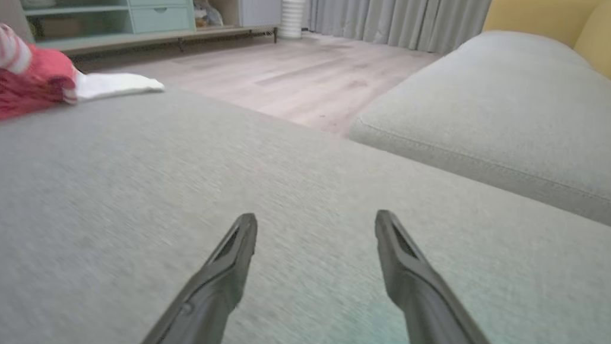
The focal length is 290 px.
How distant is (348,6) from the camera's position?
11.598 ft

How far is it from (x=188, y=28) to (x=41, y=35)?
0.849 metres

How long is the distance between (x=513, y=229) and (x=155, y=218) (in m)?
0.218

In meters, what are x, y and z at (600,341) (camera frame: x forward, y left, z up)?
(0.112, -0.128, -0.073)

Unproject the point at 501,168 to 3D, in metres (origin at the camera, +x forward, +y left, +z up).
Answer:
(0.365, -0.249, 0.005)

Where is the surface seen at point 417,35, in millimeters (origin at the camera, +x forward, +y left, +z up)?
(3267, -1216, 1467)

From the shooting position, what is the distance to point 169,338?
0.060 m

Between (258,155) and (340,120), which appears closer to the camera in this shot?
(258,155)

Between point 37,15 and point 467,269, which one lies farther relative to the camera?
point 37,15

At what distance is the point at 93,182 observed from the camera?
194 mm

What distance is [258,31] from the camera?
3243 millimetres

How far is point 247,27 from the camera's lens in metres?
2.591

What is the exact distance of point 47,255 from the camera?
0.460 feet

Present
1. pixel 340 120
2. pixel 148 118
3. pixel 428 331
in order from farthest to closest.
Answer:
pixel 340 120
pixel 148 118
pixel 428 331

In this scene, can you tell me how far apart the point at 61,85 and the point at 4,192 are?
0.179 m

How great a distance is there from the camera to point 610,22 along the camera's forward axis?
133.1 cm

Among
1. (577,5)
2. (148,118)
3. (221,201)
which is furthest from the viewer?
(577,5)

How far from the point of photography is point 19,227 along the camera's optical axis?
15.6cm

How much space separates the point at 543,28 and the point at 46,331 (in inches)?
109.32

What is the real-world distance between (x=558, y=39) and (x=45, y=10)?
306.1 centimetres

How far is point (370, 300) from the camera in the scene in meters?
0.125

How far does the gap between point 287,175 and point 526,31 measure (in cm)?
263.0
